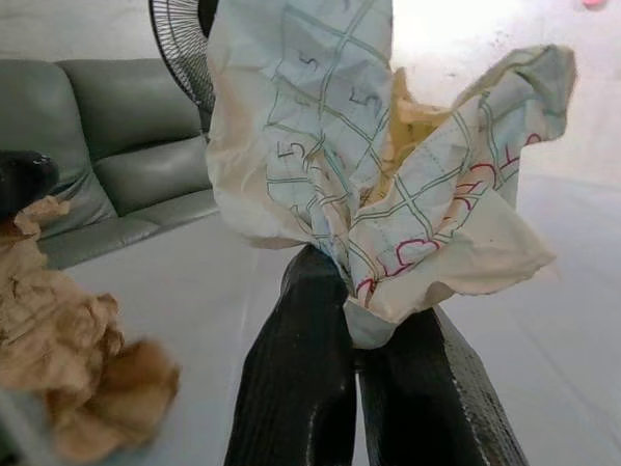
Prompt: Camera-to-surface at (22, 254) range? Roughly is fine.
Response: Depth: 21cm.

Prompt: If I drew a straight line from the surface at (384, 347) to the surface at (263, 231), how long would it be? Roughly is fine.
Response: Roughly 5cm.

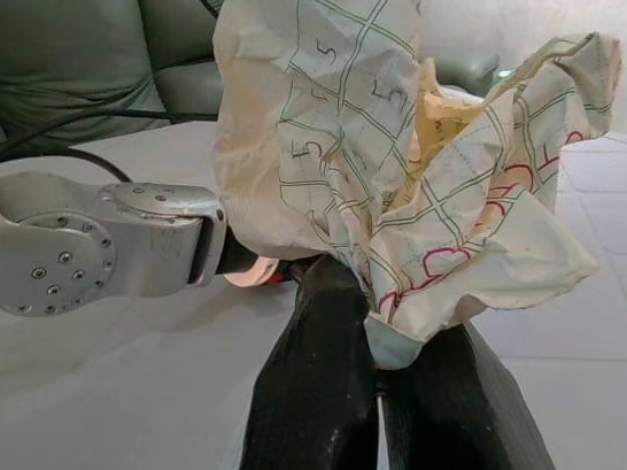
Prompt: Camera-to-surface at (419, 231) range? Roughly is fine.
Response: Depth: 7cm.

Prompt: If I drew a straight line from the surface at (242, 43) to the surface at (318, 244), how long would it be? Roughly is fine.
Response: Roughly 5cm.

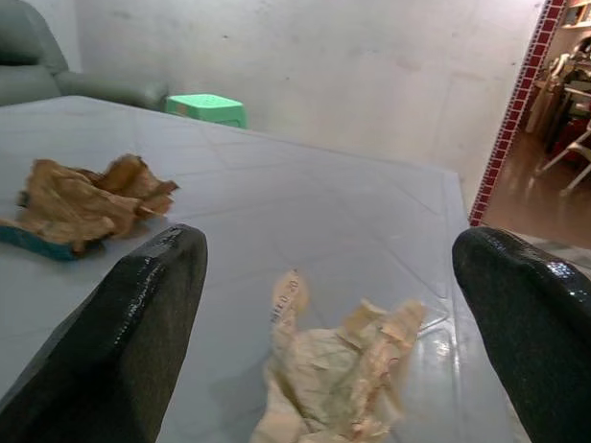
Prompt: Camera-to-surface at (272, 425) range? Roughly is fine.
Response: Depth: 19cm.

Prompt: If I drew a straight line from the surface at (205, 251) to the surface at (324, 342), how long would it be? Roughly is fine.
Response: Roughly 17cm.

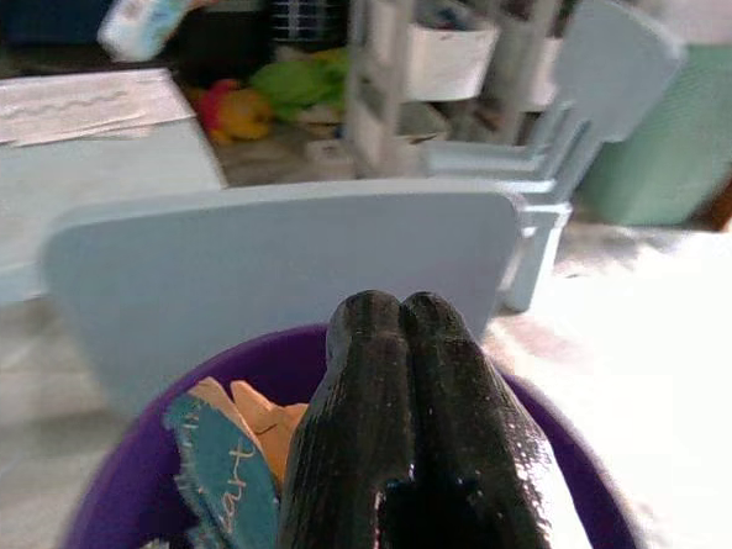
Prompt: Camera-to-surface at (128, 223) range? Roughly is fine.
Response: Depth: 33cm.

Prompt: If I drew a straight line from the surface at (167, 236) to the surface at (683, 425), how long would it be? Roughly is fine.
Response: Roughly 109cm.

